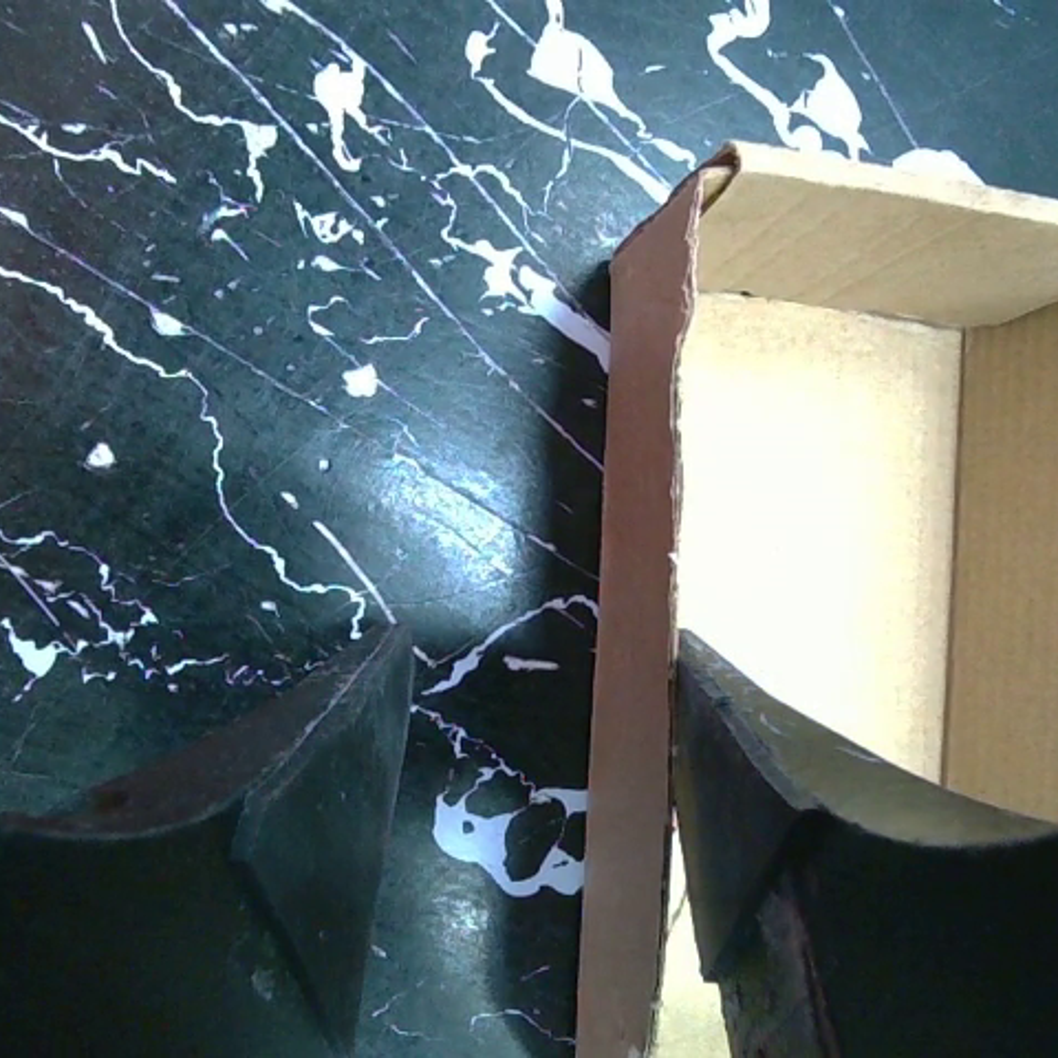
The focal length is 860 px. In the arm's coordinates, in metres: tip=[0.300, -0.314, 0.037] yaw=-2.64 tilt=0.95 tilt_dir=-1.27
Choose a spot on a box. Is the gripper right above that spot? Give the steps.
Box: at (924, 461)
Where the gripper would land: (501, 639)
Gap right in the image ~ 0.098 m
Gap up in the image ~ 0.040 m
Image right, in the arm's axes = (cos(yaw), sin(yaw)) = (cos(-2.64), sin(-2.64)) = (-0.877, -0.481)
Image up, in the arm's axes = (-sin(yaw), cos(yaw)) = (0.481, -0.877)
Move = gap right * image right + gap up * image up = 0.098 * (-0.877, -0.481) + 0.040 * (0.481, -0.877) = (-0.067, -0.082) m
Target = tip + move = (0.300, -0.314) + (-0.067, -0.082) = (0.233, -0.396) m
Distance to move = sqrt((-0.067)**2 + (-0.082)**2) = 0.106 m
Lined up (within 0.02 m)? 0.106 >= 0.02, so no
